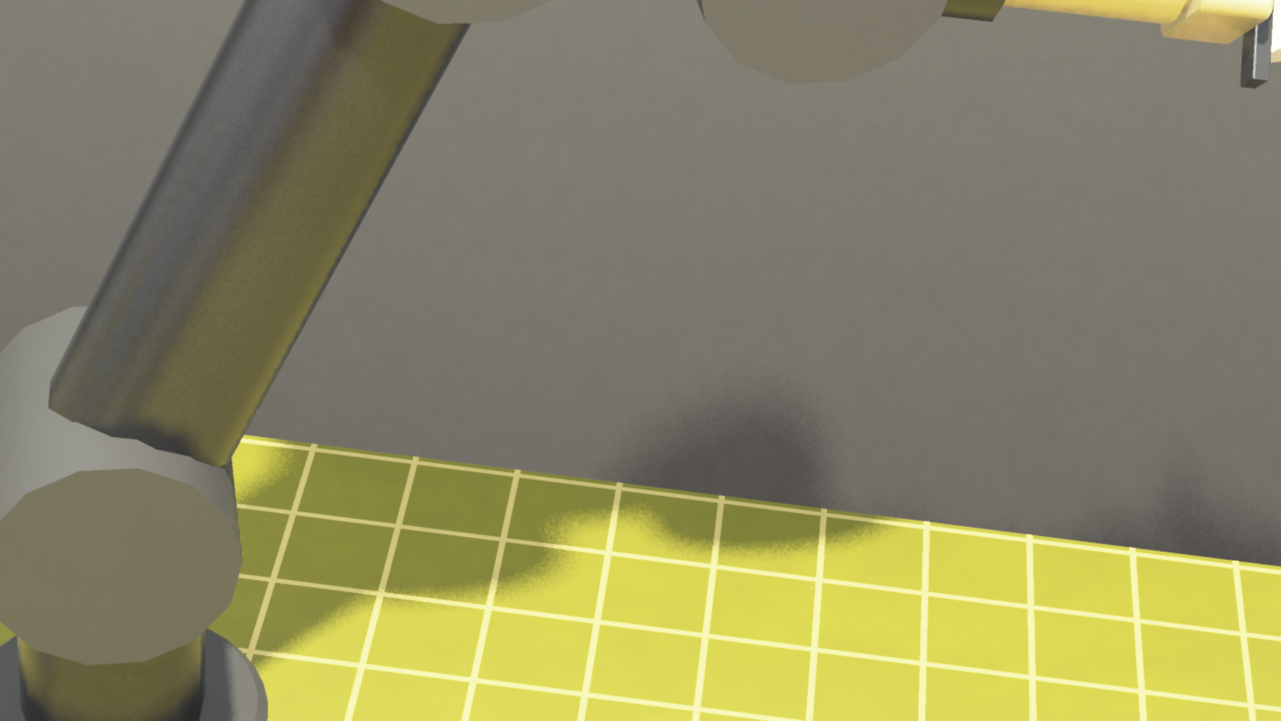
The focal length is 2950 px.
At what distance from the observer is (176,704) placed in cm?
108.3

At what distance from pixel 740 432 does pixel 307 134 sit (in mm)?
599

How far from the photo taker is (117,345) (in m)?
0.990

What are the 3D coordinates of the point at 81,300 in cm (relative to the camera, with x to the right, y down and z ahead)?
(-28.4, -3.0, 150.0)

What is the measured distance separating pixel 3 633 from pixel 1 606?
7.13 inches

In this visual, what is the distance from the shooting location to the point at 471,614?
4.011 feet

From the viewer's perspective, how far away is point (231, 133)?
948 millimetres

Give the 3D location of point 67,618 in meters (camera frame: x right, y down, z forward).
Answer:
(-0.198, 0.089, 1.021)

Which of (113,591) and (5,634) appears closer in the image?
(113,591)

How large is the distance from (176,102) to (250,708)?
411 mm

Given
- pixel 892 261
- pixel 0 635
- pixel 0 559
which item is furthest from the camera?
pixel 892 261

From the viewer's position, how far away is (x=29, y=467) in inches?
39.25

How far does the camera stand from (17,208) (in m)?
1.471

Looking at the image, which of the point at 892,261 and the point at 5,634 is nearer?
the point at 5,634

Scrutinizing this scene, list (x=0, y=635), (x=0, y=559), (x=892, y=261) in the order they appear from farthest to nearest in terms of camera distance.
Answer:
(x=892, y=261) > (x=0, y=635) > (x=0, y=559)

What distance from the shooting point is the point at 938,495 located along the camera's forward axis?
1.520 meters

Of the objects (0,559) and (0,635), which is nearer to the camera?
(0,559)

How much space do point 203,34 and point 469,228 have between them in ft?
0.527

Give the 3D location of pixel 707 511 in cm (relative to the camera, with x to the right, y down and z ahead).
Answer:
(2.9, 6.6, 129.1)

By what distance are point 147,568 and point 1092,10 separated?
37.5 cm

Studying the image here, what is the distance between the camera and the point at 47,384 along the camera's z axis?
103.0 centimetres

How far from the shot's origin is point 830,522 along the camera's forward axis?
1.293 m

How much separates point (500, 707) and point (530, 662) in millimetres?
30
